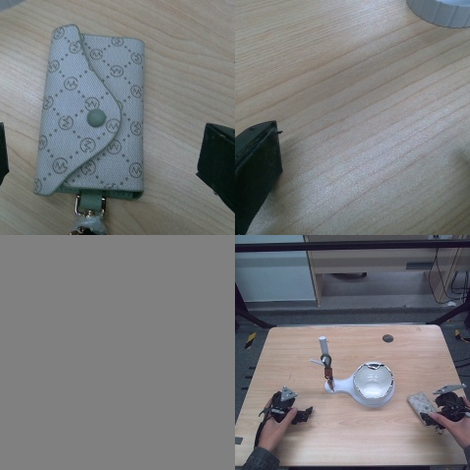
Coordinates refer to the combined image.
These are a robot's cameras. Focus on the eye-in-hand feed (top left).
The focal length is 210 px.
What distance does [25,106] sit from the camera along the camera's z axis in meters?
0.142

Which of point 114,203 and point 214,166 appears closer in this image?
point 214,166

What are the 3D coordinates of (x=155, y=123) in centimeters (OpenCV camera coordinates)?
(2.5, 0.4, 15.4)

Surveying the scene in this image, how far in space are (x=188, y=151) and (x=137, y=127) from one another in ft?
0.145

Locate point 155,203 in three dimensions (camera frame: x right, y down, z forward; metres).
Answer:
(0.023, 0.054, 0.140)

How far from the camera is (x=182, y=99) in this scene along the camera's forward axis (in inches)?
6.35

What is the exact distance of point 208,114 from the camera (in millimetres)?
161

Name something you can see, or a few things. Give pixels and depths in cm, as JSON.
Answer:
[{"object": "key pouch", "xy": [92, 110], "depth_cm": 12.2}]

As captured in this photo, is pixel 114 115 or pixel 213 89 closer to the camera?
pixel 114 115

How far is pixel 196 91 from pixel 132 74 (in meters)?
0.054

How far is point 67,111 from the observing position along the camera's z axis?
121mm

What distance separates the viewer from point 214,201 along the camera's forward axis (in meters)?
0.146

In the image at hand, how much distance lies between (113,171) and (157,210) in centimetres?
4.2

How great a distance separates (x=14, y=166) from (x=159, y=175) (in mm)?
95

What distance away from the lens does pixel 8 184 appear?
12.7cm

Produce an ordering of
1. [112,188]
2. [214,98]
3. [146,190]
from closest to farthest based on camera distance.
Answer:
[112,188] < [146,190] < [214,98]

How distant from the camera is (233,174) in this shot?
0.079 m

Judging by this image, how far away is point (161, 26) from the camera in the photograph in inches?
6.86
